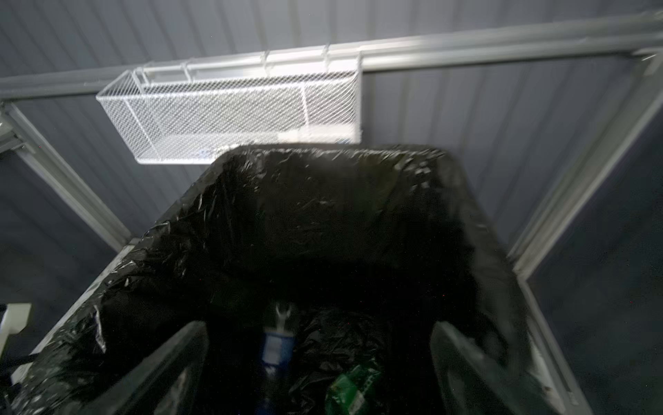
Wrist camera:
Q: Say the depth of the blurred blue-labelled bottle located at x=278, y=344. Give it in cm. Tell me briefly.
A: The distance from the camera to the blurred blue-labelled bottle located at x=278, y=344 is 43.9 cm.
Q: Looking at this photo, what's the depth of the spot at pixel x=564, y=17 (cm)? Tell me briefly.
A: Relative to the camera, the spot at pixel x=564, y=17 sits at a depth of 30.0 cm.
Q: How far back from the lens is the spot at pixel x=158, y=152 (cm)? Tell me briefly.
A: Relative to the camera, the spot at pixel x=158, y=152 sits at a depth of 38.9 cm.
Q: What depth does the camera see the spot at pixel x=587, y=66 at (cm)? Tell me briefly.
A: In camera coordinates, the spot at pixel x=587, y=66 has a depth of 32.6 cm.
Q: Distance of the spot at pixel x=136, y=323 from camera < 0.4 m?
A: yep
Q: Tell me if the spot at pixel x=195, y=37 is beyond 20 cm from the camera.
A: yep
